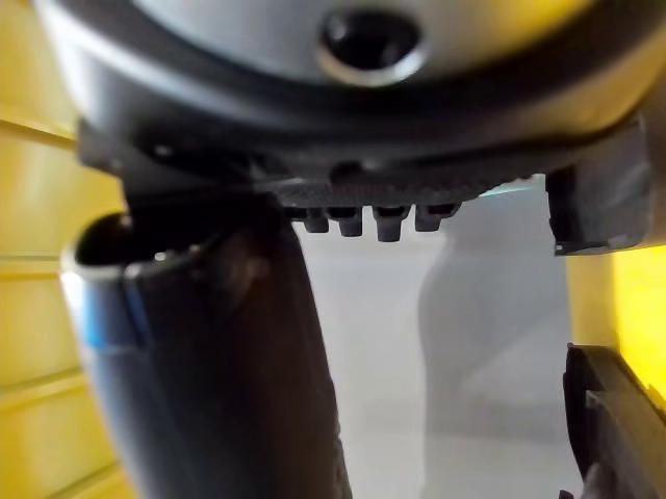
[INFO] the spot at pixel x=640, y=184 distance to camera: 7.1 centimetres
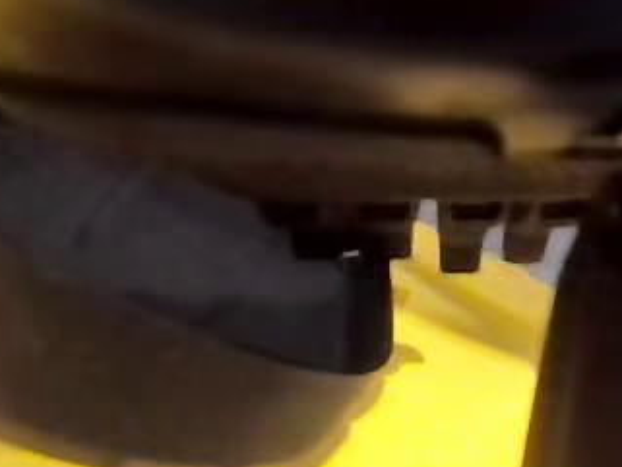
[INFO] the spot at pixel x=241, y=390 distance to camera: 13.2 centimetres
